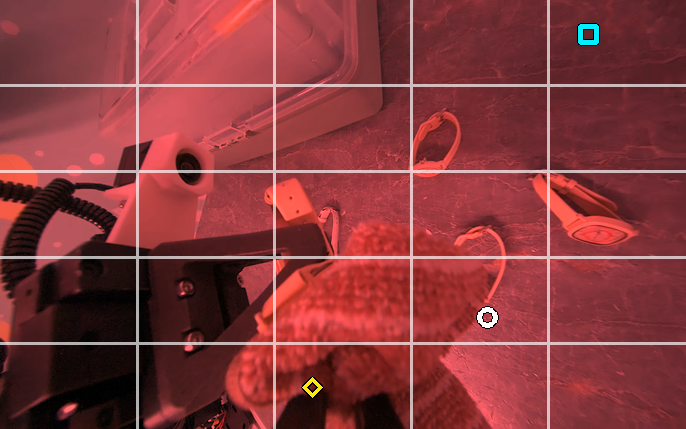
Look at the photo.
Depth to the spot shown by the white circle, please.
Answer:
~233 mm
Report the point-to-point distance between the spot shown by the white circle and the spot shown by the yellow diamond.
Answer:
~235 mm
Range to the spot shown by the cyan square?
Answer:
~206 mm
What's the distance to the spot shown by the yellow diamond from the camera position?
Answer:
~62 mm
